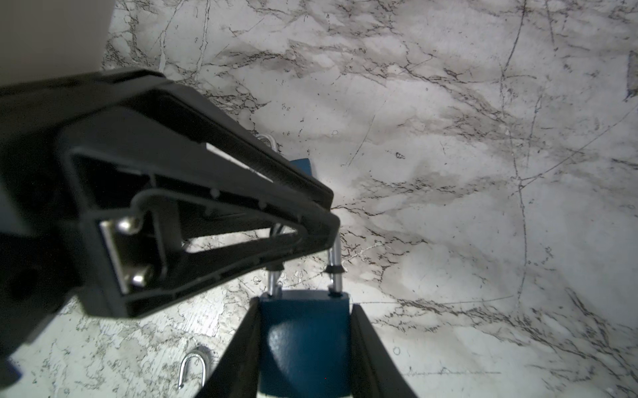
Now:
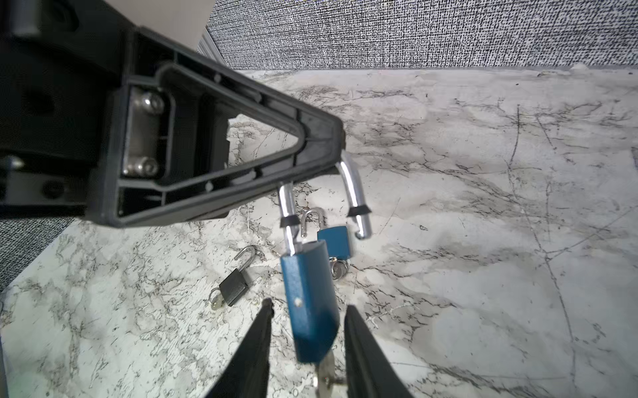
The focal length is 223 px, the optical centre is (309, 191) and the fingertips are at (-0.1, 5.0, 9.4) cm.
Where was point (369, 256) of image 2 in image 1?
[337, 194]
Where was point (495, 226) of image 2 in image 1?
[477, 151]
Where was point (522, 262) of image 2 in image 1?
[496, 191]
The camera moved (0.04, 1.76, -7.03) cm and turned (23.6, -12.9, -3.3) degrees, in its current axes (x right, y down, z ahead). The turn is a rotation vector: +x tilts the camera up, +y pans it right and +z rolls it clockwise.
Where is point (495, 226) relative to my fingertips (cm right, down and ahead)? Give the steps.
Match in image 1: (477, 151)
Lens distortion: small
Without the rotation = (477, 151) rotated by (-23.6, 12.9, 3.3) degrees = (579, 261)
Parallax in x = 579 - 495 = 84 px
Pixels from centre = 579 - 309 = 270 px
Depth = (focal length * move right - pixels from centre * move ahead) / parallax = (223 * 0.04 - 270 * (-7.03)) / 84 = (8.92 - (-1898.1)) / 84 = 1907.02 / 84 = 22.7 cm
Right of the camera ≈ 19.0 cm
Down from the camera ≈ 3.4 cm
From the fingertips = (right, down, depth) - fingertips = (19.0, 3.4, 22.7) - (-0.1, 5.0, 9.4) = (19.1, -1.6, 13.3) cm
Between the fingers? no
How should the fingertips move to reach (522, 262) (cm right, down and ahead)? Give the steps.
Match in image 1: (496, 191)
Lens distortion: small
Without the rotation = (496, 191) rotated by (-23.6, 12.9, 3.3) degrees = (634, 322)
Parallax in x = 634 - 522 = 112 px
Pixels from centre = 634 - 309 = 325 px
Depth = (focal length * move right - pixels from centre * move ahead) / parallax = (223 * 0.04 - 325 * (-7.03)) / 112 = (8.92 - (-2284.75)) / 112 = 2293.67 / 112 = 20.5 cm
Right of the camera ≈ 19.6 cm
Down from the camera ≈ 6.2 cm
From the fingertips = (right, down, depth) - fingertips = (19.6, 6.2, 20.5) - (-0.1, 5.0, 9.4) = (19.7, 1.2, 11.1) cm
Between the fingers? no
